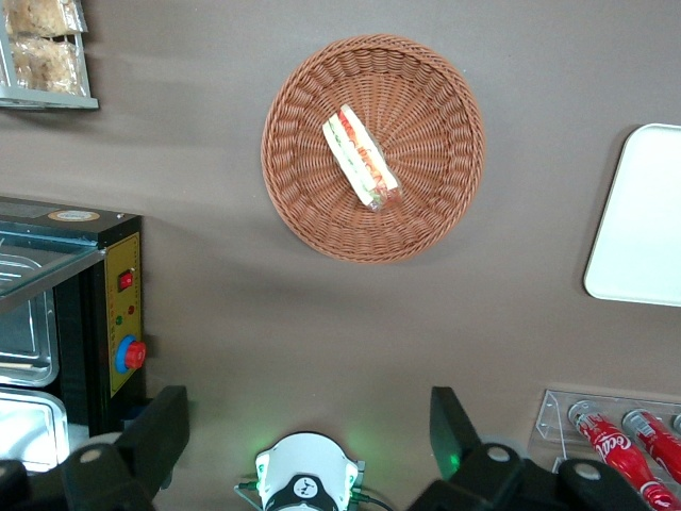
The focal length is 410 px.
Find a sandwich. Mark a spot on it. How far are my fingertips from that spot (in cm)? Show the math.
Where the fingertips would meet: pixel (312, 393), depth: about 16.3 cm
Sandwich: pixel (359, 158), depth: about 50.7 cm
Forward = object depth - fingertip depth = 50.7 - 16.3 = 34.4 cm
Right of the fingertips: about 3.1 cm
Down from the fingertips: about -17.9 cm
Straight-line distance = sqrt(forward^2 + right^2 + down^2) = sqrt(34.4^2 + 3.1^2 + (-17.9)^2) = 38.9 cm
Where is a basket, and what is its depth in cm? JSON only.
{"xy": [308, 202], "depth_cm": 60.2}
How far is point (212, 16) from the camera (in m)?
0.543
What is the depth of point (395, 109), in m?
0.562
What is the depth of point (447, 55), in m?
0.553
